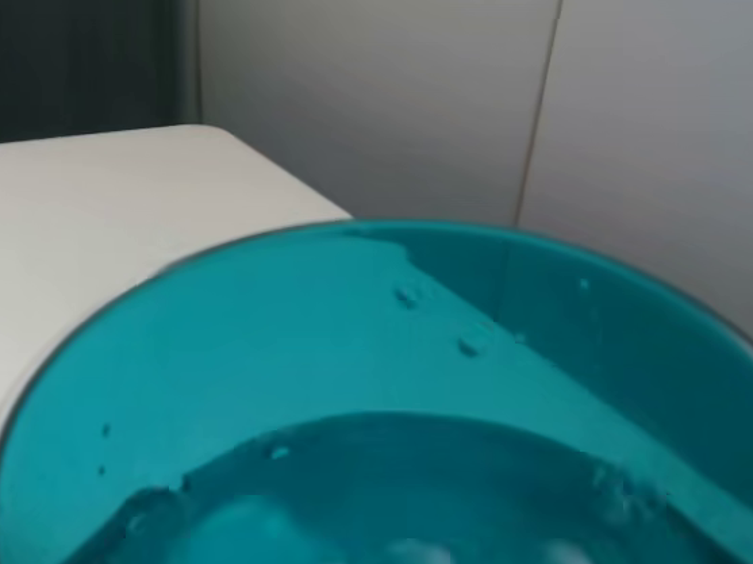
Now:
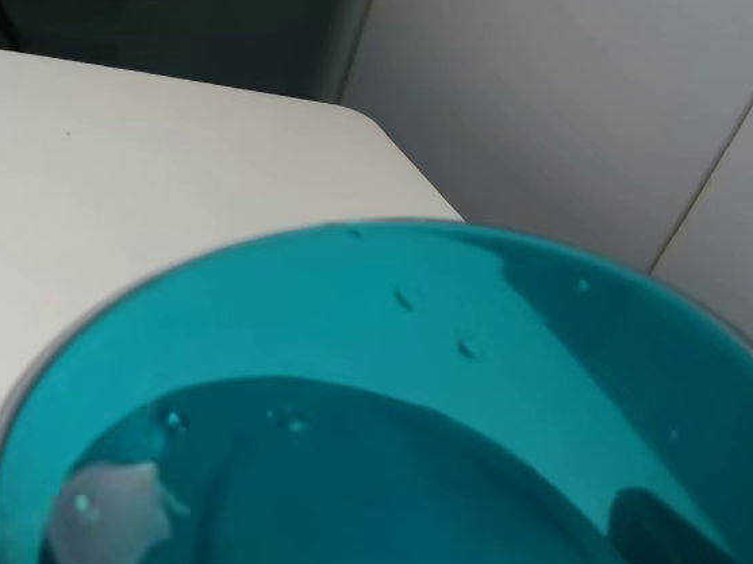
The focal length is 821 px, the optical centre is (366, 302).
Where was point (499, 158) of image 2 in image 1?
[361, 133]
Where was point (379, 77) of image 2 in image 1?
[232, 86]
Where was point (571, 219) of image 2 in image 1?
[440, 173]
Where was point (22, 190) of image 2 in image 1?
out of view
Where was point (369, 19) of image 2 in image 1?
[207, 33]
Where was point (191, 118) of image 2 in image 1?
[37, 176]
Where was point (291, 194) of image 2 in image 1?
[149, 223]
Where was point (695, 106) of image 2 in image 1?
[513, 32]
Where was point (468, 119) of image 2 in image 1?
[322, 103]
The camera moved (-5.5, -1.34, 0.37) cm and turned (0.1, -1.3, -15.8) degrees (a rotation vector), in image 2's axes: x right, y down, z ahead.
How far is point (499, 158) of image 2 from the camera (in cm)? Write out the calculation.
In image 1: (361, 133)
Lens distortion: small
Without the rotation = (361, 133) rotated by (-0.1, 1.3, 15.8) degrees = (425, 142)
Disparity in x = 425 - 499 = -74 px
Pixels from centre = 425 - 366 = 59 px
Depth = (focal length * move right - pixels from centre * move ahead) / disparity = (821 * (-5.5) - 59 * 0.37) / (-74) = (-4515.5 - 21.83) / (-74) = -4537.33 / (-74) = 61.3 cm
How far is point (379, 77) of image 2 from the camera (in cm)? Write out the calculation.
In image 1: (232, 86)
Lens distortion: small
Without the rotation = (232, 86) rotated by (-0.1, 1.3, 15.8) degrees = (314, 62)
Disparity in x = 314 - 379 = -65 px
Pixels from centre = 314 - 366 = -52 px
Depth = (focal length * move right - pixels from centre * move ahead) / disparity = (821 * (-5.5) - (-52) * 0.37) / (-65) = (-4515.5 - (-19.24)) / (-65) = -4496.26 / (-65) = 69.2 cm
